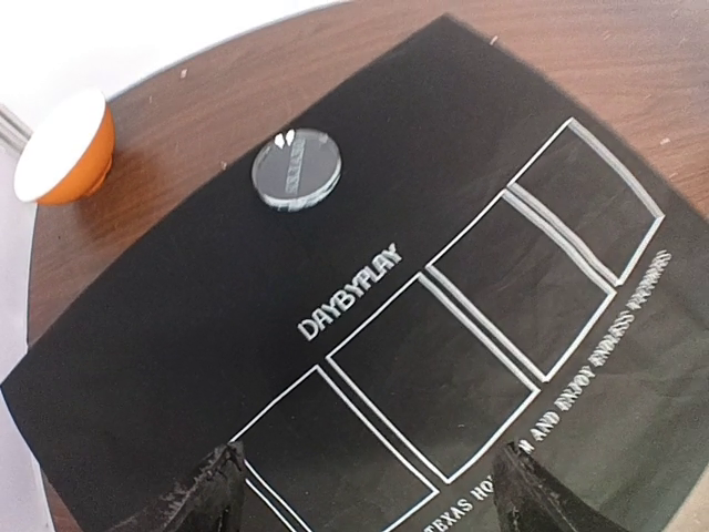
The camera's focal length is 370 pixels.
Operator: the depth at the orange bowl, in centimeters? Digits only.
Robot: 22.4
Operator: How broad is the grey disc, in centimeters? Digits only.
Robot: 6.0
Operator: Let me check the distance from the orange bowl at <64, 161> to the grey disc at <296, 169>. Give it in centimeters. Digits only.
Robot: 20.0
